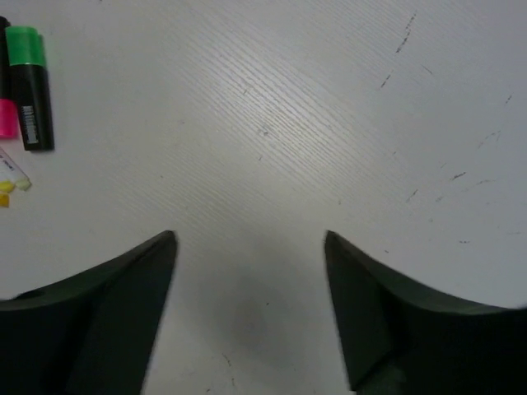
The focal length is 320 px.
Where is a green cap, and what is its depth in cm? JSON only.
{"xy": [25, 40], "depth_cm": 27.4}
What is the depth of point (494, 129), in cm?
28.3
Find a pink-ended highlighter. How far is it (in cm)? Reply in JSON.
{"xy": [8, 107], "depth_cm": 28.4}
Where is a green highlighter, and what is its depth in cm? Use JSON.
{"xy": [28, 72], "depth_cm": 27.6}
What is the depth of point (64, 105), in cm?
29.2
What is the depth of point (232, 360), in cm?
30.5
